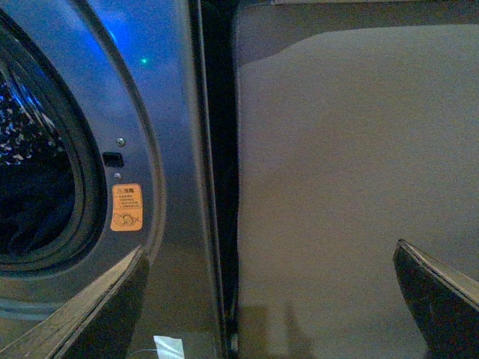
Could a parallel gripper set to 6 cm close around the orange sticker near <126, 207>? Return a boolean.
True
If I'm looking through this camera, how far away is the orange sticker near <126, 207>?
285 mm.
